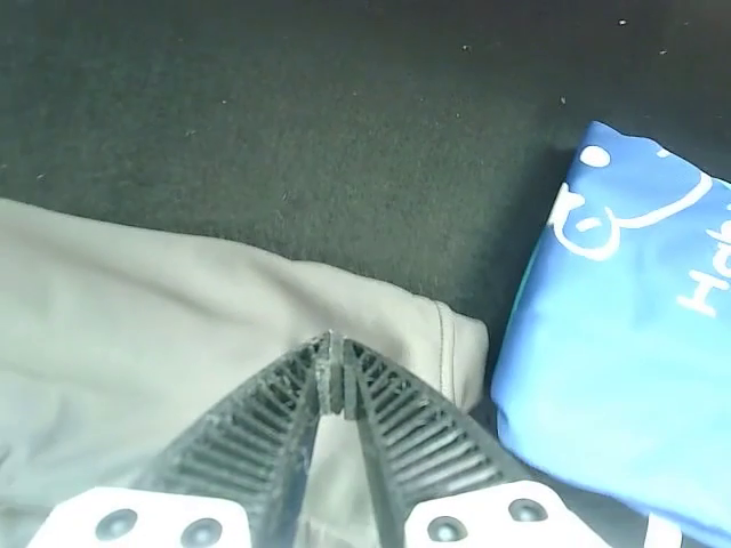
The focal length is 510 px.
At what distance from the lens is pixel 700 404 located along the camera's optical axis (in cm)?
21.2

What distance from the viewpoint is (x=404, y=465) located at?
3.53 inches

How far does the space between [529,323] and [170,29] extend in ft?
0.729

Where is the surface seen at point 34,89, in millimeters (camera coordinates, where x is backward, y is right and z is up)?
(-249, -165, 89)

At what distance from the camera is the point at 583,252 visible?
21.9cm

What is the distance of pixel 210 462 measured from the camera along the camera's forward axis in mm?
88

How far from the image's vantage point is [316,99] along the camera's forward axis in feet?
0.856

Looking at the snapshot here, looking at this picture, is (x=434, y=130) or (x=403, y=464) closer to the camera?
(x=403, y=464)

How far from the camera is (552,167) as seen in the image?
0.887 feet

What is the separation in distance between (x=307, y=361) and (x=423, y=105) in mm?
183

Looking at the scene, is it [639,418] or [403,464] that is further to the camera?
[639,418]

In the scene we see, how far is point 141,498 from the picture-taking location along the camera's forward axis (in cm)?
7.6

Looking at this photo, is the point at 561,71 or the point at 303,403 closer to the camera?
the point at 303,403

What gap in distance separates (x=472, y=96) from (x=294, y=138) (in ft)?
0.311

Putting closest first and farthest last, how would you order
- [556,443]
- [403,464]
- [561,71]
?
[403,464] < [556,443] < [561,71]

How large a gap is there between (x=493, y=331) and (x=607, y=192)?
85 mm

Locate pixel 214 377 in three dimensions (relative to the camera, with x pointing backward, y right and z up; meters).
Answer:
(-0.241, -0.075, -0.048)

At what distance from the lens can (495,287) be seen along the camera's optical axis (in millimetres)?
264

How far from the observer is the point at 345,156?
26.1 cm

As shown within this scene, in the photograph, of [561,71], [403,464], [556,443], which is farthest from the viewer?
[561,71]

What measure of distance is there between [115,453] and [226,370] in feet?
0.196

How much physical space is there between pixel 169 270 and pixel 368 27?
157 millimetres

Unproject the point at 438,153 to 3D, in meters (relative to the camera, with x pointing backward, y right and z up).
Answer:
(-0.265, 0.032, 0.062)
